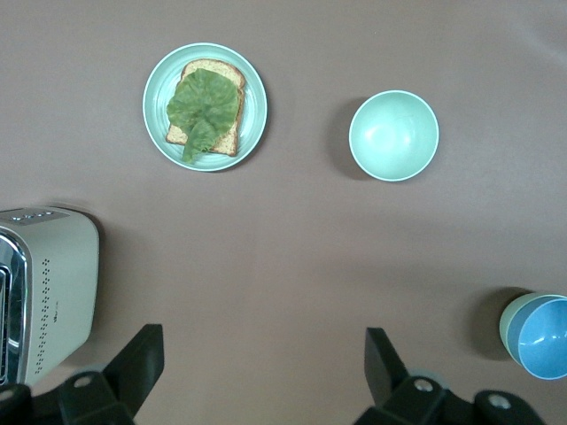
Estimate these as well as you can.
Compared to 80 millimetres, is the green bowl at <394, 127> wider?
(A) No
(B) Yes
=> (B) Yes
How long would a straight line from the blue bowl at <536, 336> to the green bowl at <394, 127> be?
(A) 426 millimetres
(B) 925 millimetres
(C) 196 millimetres
(D) 2009 millimetres
=> (A) 426 millimetres
Along the viewing direction, how far away is the blue bowl at <536, 336>?
(A) 338 millimetres
(B) 574 millimetres
=> (B) 574 millimetres
